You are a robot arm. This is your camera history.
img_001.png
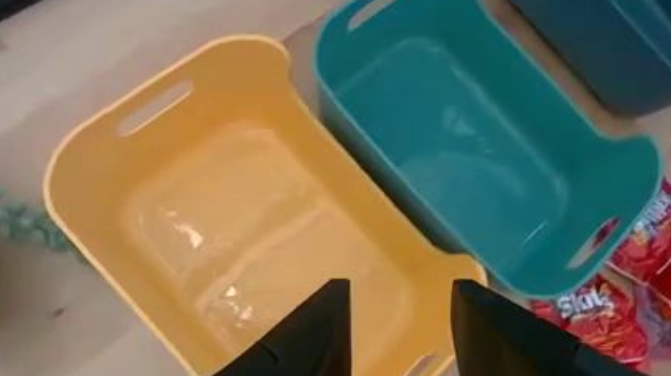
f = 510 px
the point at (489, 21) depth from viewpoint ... 35.5 cm
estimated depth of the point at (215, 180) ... 32.8 cm
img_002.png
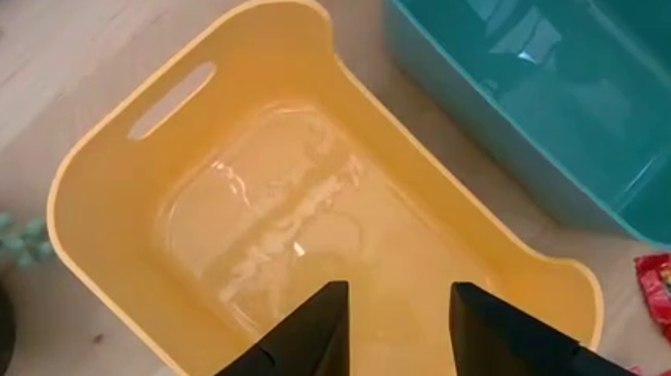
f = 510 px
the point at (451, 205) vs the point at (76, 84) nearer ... the point at (451, 205)
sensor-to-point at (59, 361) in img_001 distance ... 29.2 cm
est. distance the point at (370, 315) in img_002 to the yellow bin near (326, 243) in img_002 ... 4.5 cm
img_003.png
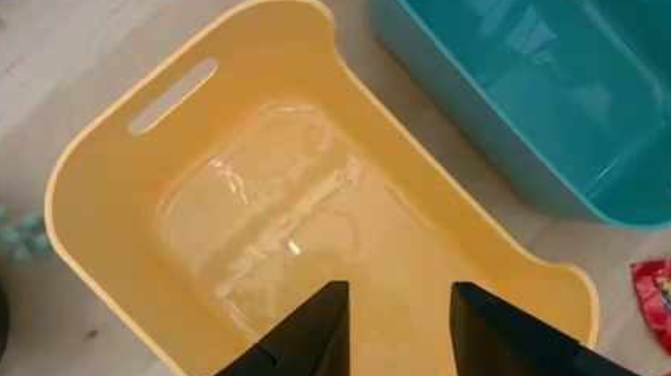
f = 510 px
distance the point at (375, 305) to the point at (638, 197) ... 14.5 cm
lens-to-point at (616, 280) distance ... 28.1 cm
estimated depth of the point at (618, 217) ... 22.6 cm
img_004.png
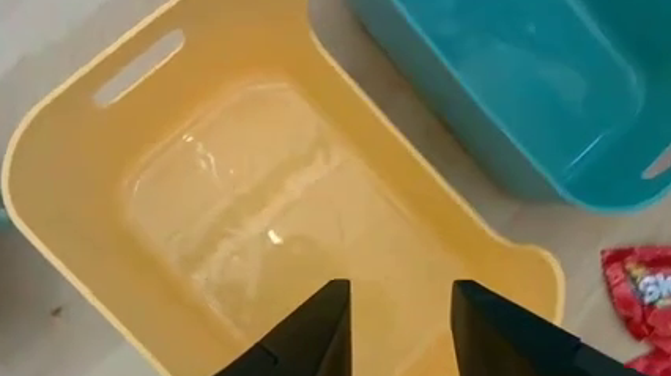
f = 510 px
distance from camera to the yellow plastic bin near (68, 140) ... 21.5 cm
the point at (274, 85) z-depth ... 27.7 cm
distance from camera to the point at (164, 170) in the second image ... 25.8 cm
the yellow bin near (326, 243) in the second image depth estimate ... 27.3 cm
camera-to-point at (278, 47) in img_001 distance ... 28.4 cm
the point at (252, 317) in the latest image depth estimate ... 26.1 cm
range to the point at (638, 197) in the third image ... 24.8 cm
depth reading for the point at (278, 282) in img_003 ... 26.8 cm
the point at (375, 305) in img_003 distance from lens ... 26.9 cm
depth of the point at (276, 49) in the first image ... 28.4 cm
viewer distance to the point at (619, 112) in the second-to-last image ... 29.3 cm
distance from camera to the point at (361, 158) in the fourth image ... 27.5 cm
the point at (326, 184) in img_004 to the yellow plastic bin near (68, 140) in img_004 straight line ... 12.2 cm
